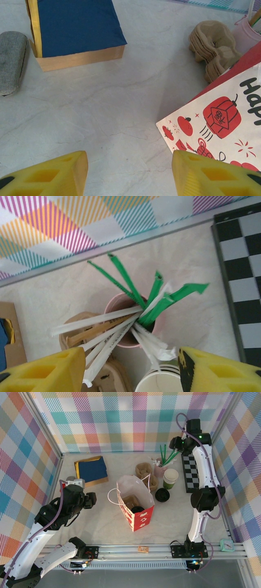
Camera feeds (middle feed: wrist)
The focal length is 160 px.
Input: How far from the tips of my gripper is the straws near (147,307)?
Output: 0.178 m
